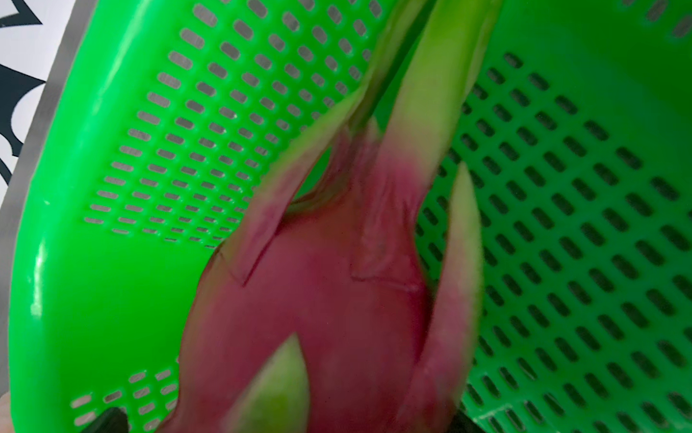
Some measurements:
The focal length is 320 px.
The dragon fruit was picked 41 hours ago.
Which one is deeper in the image, the dragon fruit located at (317, 327) or the basket located at (81, 271)? Answer: The basket.
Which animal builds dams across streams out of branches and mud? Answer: Beavers build dams out of branches and mud.
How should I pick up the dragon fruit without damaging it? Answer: Grip its body gently, without squeezing
At what distance from the camera does the surface at (222, 137) appear? Answer: 12.6 centimetres.
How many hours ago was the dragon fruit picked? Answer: 41 hours ago
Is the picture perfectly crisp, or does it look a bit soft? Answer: A bit soft
How far is it from the dragon fruit located at (317, 327) over to the basket located at (81, 271)? Answer: 12.4 centimetres.
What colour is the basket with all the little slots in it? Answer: The basket is bright green.
